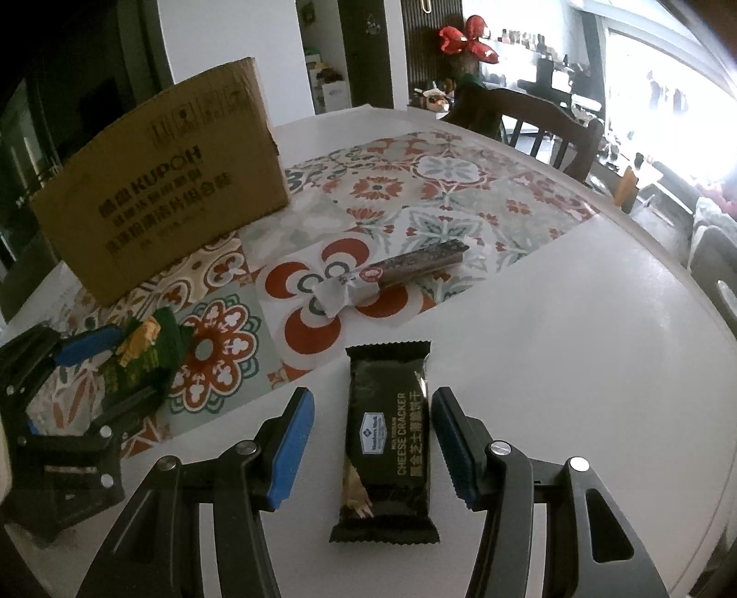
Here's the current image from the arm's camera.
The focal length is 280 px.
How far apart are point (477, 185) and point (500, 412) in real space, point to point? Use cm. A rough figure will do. 22 centimetres
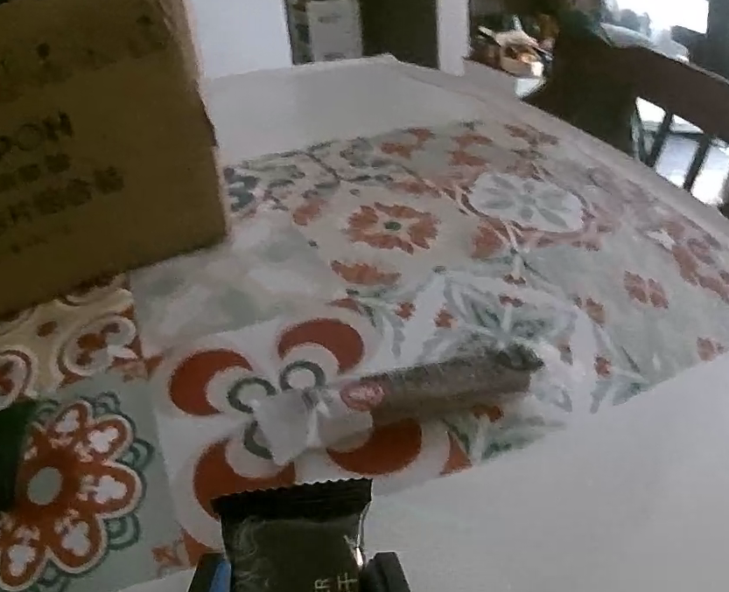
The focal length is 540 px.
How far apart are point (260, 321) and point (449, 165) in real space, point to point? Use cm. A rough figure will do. 19 centimetres
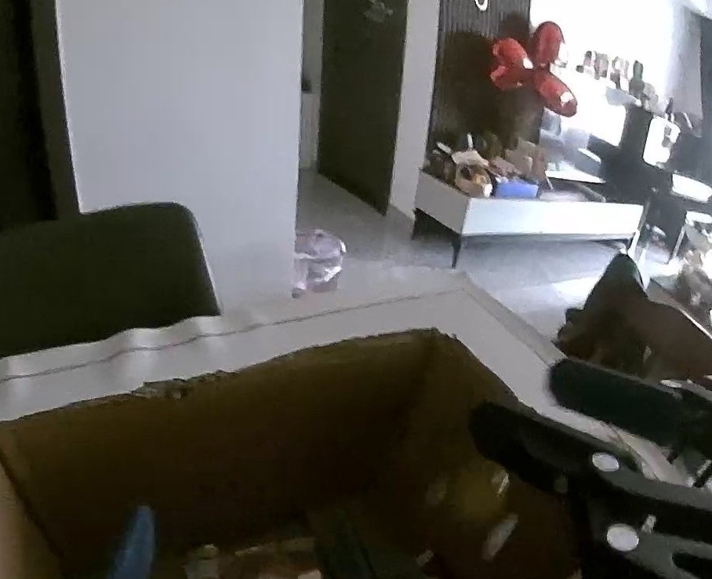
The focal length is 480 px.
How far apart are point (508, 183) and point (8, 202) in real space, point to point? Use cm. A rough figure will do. 211 centimetres
